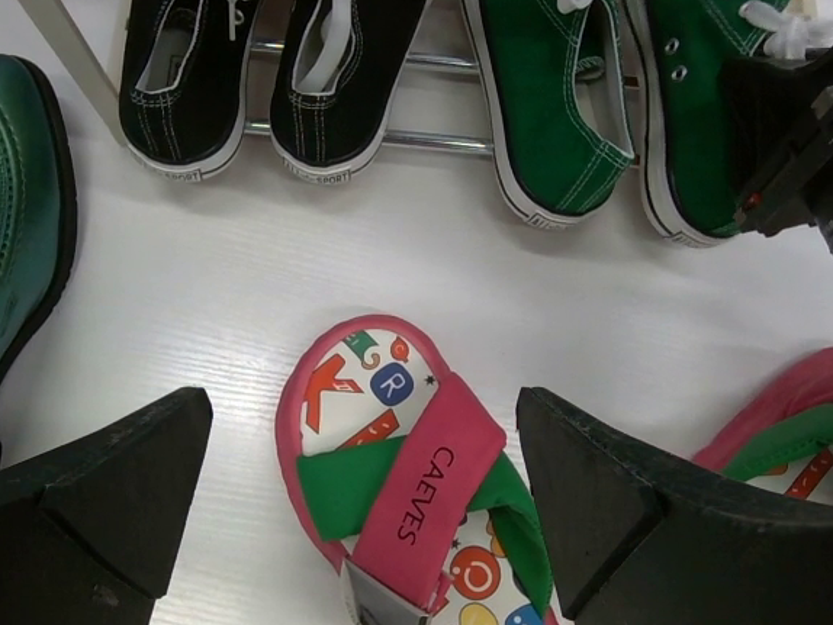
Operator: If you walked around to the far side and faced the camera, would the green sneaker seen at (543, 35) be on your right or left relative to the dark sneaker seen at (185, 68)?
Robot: Left
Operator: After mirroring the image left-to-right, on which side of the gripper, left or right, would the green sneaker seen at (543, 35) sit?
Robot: Left
